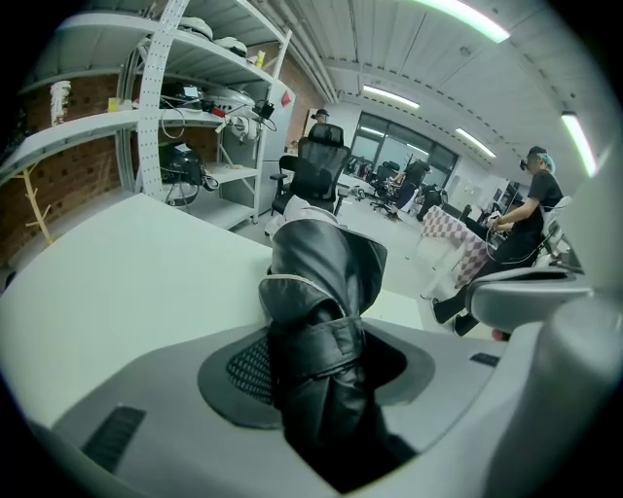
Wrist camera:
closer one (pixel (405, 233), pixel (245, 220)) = pixel (245, 220)
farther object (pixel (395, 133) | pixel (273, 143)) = pixel (395, 133)
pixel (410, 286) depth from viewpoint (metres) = 1.45
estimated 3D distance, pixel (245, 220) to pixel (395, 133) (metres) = 5.20
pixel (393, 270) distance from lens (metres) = 1.62
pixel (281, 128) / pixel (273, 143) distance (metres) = 0.24
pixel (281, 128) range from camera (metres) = 1.38
